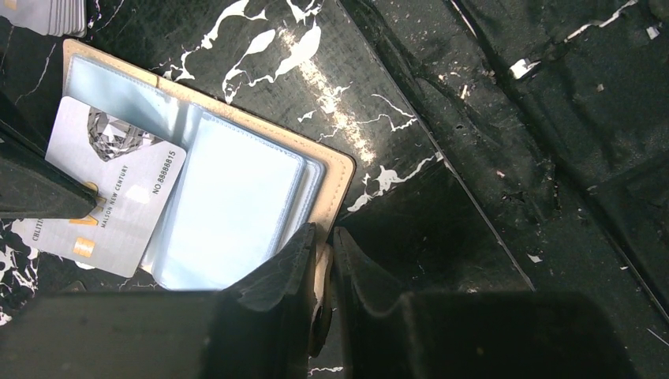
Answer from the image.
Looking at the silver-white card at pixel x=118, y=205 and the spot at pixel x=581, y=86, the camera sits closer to the spot at pixel x=581, y=86.
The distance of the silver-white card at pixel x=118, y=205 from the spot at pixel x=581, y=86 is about twenty centimetres.
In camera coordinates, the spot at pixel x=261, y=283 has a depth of eight centimetres.
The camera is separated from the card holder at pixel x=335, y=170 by fifteen centimetres.
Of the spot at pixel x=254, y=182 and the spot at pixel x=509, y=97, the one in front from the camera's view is the spot at pixel x=509, y=97.
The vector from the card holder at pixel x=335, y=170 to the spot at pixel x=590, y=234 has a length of ten centimetres.
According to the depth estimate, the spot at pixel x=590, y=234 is thirteen centimetres from the camera.
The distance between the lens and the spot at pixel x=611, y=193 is twelve centimetres.
